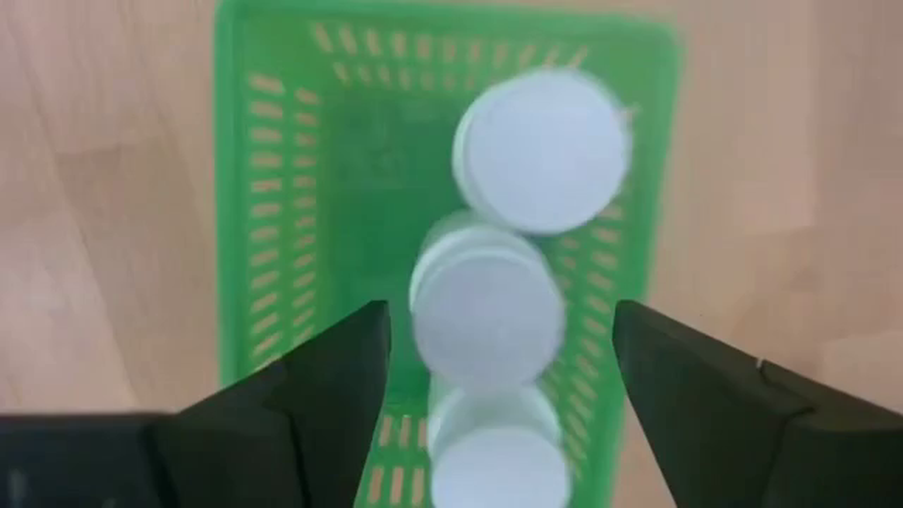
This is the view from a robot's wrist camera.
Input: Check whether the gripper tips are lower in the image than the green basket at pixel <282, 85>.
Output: yes
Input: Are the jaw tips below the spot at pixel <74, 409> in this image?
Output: no
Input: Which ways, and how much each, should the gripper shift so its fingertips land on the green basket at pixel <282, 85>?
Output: 2.6 inches left, then 2.2 inches up, then 2.6 inches forward
